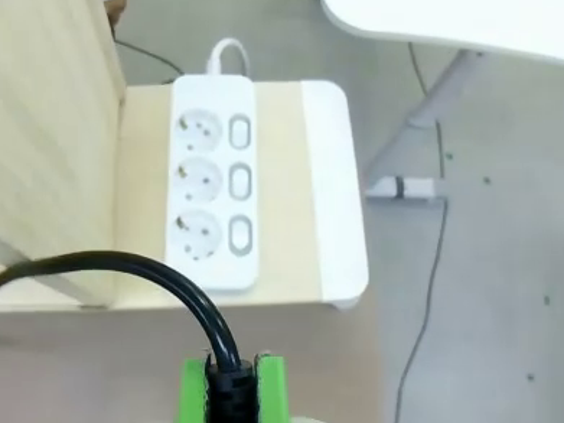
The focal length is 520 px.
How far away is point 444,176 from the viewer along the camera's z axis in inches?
60.23

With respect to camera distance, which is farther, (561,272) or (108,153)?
(561,272)

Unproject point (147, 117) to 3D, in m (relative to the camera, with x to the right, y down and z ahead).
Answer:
(-0.117, -0.084, 0.446)

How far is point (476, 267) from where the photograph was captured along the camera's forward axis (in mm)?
1459

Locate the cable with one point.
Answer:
(90, 266)

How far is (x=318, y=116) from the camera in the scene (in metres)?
0.467

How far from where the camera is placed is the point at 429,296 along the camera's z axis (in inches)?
55.80

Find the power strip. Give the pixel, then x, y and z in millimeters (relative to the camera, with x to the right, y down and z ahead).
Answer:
[212, 179], at (-52, -24, 396)

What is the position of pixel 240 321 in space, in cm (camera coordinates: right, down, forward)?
(-3.6, 9.7, 45.4)

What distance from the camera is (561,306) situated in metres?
1.461

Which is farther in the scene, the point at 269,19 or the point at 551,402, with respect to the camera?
the point at 269,19

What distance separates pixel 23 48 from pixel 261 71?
141.2 centimetres

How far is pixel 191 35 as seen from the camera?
1.571 metres

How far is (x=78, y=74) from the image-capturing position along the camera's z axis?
292 millimetres

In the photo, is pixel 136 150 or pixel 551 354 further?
pixel 551 354

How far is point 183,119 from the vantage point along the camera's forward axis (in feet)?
1.350

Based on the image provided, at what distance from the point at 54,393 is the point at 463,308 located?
1243 mm

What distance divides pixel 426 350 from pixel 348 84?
32.15 inches

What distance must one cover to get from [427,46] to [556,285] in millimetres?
872
